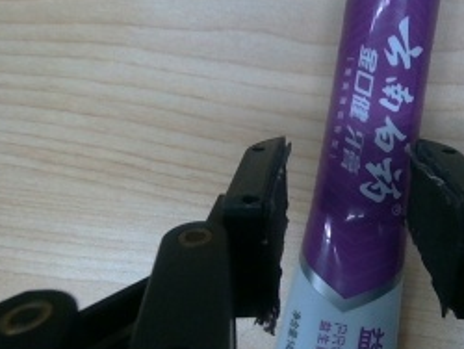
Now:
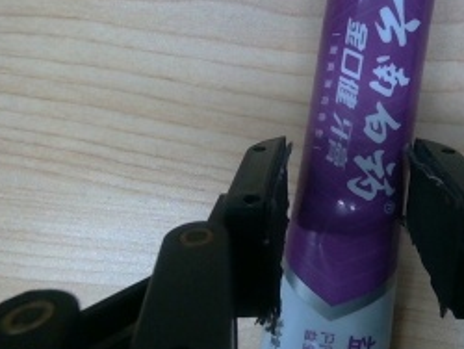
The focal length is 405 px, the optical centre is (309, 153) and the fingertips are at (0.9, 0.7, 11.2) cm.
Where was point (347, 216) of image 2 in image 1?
[359, 216]
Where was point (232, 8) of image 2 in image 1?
[258, 37]
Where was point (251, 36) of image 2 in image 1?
[274, 61]
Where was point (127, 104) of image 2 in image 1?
[161, 120]
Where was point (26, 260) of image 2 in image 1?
[63, 260]
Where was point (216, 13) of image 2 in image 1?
[243, 41]
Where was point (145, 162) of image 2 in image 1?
[176, 172]
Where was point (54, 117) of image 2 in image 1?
[95, 131]
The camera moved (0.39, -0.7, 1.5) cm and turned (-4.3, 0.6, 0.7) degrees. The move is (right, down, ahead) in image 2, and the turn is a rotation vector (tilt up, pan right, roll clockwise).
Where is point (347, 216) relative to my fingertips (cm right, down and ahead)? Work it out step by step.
Match in image 1: (359, 216)
Lens distortion: small
Without the rotation = (359, 216) rotated by (4.3, -0.6, -0.7) degrees = (355, 185)
Disparity in y = 185 - 216 = -31 px
Pixels from centre = 185 - 153 = 32 px
Depth = (focal length × move down - pixels from centre × move ahead) / disparity = (405 × (-0.7) - 32 × 1.5) / (-31) = (-283.5 - 48) / (-31) = -331.5 / (-31) = 10.7 cm
Right of the camera = (x - centre x) × depth / focal length = (347 - 309) × 10.7 / 405 = 1.0 cm
Down from the camera = (y - centre y) × depth / focal length = (216 - 153) × 10.7 / 405 = 1.7 cm
Offset = (right, down, depth) - fingertips = (1.0, 1.7, 10.7) - (0.9, 0.7, 11.2) = (0.1, 1.0, -0.5) cm
If I closed now, would that point be between the fingertips? yes
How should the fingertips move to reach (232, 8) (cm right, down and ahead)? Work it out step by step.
Match in image 1: (258, 37)
Lens distortion: small
Without the rotation = (258, 37) rotated by (4.3, -0.6, -0.7) degrees = (251, 4)
Disparity in x = 251 - 232 = 19 px
Pixels from centre = 251 - 309 = -58 px
Depth = (focal length × move right - pixels from centre × move ahead) / disparity = (405 × 0.39 - (-58) × 1.5) / 19 = (157.95 - (-87)) / 19 = 244.95 / 19 = 12.9 cm
Right of the camera = (x - centre x) × depth / focal length = (232 - 309) × 12.9 / 405 = -2.5 cm
Down from the camera = (y - centre y) × depth / focal length = (8 - 153) × 12.9 / 405 = -4.6 cm
Offset = (right, down, depth) - fingertips = (-2.5, -4.6, 12.9) - (0.9, 0.7, 11.2) = (-3.4, -5.3, 1.7) cm
If I closed now, would that point be between the fingertips? no
